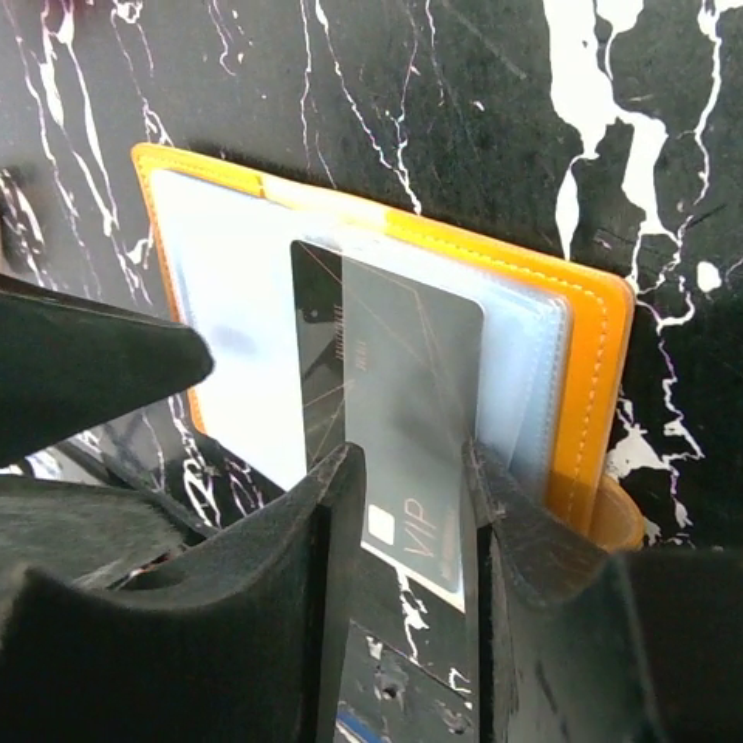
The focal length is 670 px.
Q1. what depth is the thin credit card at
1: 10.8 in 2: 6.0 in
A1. 2

